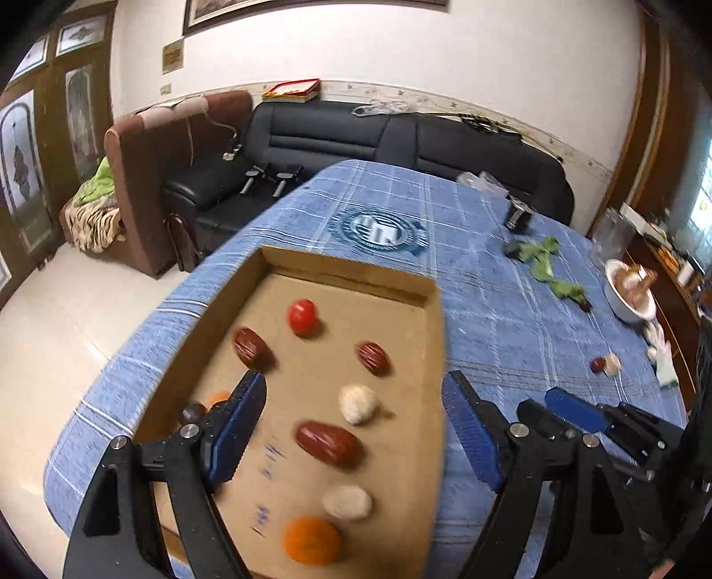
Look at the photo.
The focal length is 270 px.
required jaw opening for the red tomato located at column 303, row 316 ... 0.026 m.
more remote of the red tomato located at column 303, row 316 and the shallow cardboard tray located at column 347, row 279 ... The shallow cardboard tray.
